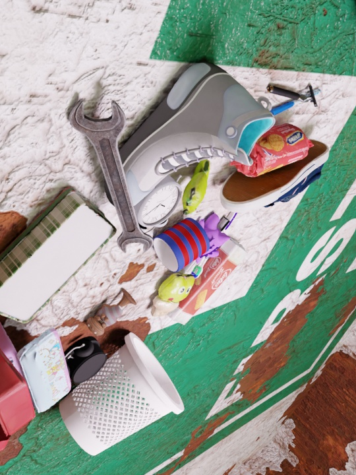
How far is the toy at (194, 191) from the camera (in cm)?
102.7
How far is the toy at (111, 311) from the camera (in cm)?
113.0
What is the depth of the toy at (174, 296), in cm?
126.3
